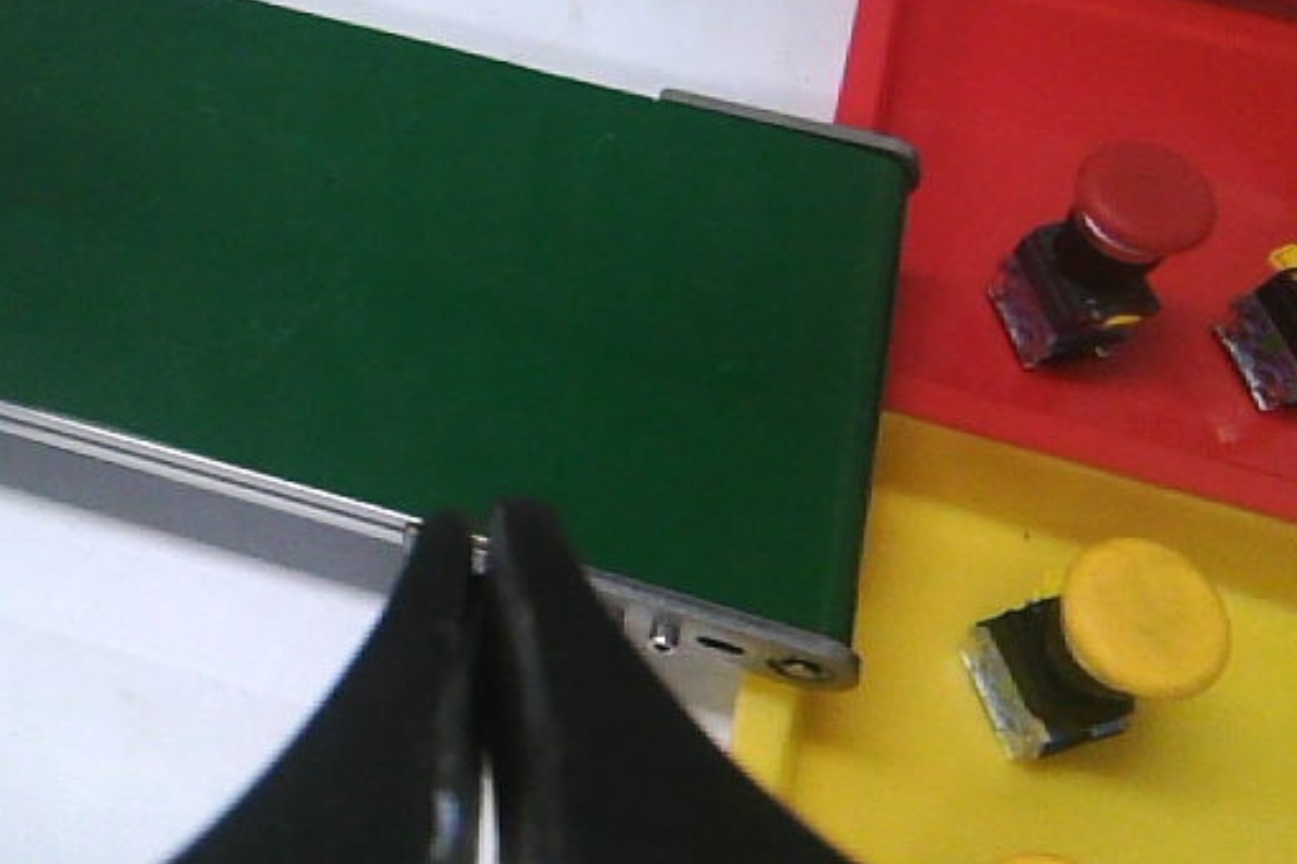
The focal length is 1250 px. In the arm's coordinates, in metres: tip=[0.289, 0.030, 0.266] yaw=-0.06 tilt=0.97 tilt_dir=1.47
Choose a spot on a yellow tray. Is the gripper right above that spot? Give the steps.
Yellow tray: pixel (1181, 809)
Spot straight below the gripper: below the image
Error right in the image ≈ 0.192 m
Error up in the image ≈ 0.031 m
Image right, in the arm's axes = (cos(yaw), sin(yaw)) = (cos(-0.06), sin(-0.06)) = (0.998, -0.060)
Image up, in the arm's axes = (-sin(yaw), cos(yaw)) = (0.060, 0.998)
Move = error right × image right + error up × image up = 0.192 × (0.998, -0.060) + 0.031 × (0.060, 0.998) = (0.193, 0.019) m
Goal = tip + move = (0.289, 0.030) + (0.193, 0.019) = (0.482, 0.049) m
Length of the move = √(0.193² + 0.019²) = 0.194 m
Lined up (within 0.02 m)? 0.194 ≥ 0.02, so no
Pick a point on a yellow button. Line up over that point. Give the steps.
Yellow button: pixel (1145, 623)
Spot straight below the gripper: below the image
Error right in the image ≈ 0.155 m
Error up in the image ≈ 0.055 m
Image right, in the arm's axes = (cos(yaw), sin(yaw)) = (cos(-0.06), sin(-0.06)) = (0.998, -0.060)
Image up, in the arm's axes = (-sin(yaw), cos(yaw)) = (0.060, 0.998)
Move = error right × image right + error up × image up = 0.155 × (0.998, -0.060) + 0.055 × (0.060, 0.998) = (0.158, 0.046) m
Goal = tip + move = (0.289, 0.030) + (0.158, 0.046) = (0.447, 0.076) m
Length of the move = √(0.158² + 0.046²) = 0.165 m
Already lined up (within 0.02 m)? 0.165 ≥ 0.02, so no
